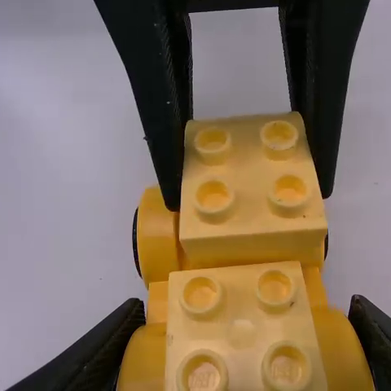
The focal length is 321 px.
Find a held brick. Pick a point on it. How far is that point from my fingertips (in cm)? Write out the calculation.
Where the fingertips would meet: pixel (245, 316), depth ≈ 9.5 cm
Held brick: pixel (253, 187), depth ≈ 7.9 cm
Forward = object depth - fingertip depth = 7.9 - 9.5 = -1.6 cm
Right of the fingertips ≈ 0.2 cm
Down from the fingertips ≈ -3.8 cm
Straight-line distance = √(forward² + right² + down²) = √((-1.6)² + 0.2² + (-3.8)²) = 4.1 cm
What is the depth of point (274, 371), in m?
0.061
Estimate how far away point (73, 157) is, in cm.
15.8
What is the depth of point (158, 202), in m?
0.093
